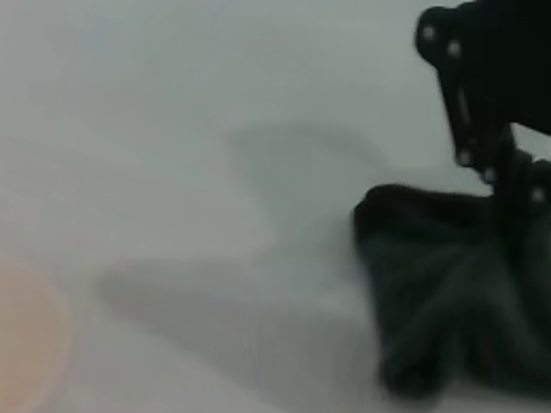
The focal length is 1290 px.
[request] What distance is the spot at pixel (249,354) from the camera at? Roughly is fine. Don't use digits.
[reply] forty-one centimetres
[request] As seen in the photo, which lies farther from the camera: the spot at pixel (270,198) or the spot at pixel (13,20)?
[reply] the spot at pixel (13,20)
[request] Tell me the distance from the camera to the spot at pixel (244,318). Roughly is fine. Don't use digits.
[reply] forty-three centimetres
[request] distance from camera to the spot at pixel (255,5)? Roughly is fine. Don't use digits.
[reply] sixty-nine centimetres
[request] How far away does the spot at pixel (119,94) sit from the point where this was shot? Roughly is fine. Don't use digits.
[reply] fifty-eight centimetres
